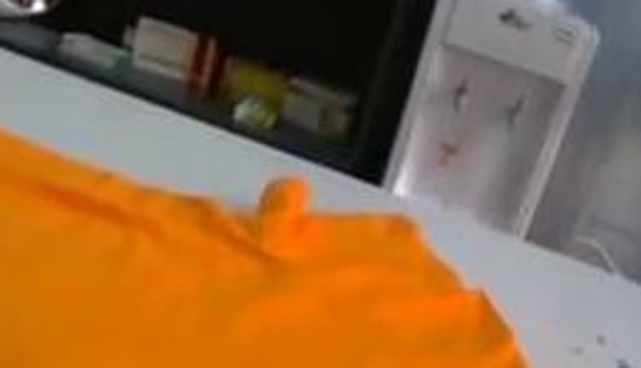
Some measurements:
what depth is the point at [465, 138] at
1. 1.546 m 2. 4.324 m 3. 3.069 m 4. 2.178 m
1.
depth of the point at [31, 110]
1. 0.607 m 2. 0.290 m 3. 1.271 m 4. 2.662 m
1.
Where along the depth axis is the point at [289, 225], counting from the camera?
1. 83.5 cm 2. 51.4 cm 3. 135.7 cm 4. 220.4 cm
2.
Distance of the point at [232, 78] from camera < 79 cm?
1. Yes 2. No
2.
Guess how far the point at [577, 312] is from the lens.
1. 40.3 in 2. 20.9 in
2.
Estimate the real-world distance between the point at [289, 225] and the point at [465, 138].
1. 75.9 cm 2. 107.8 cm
2.
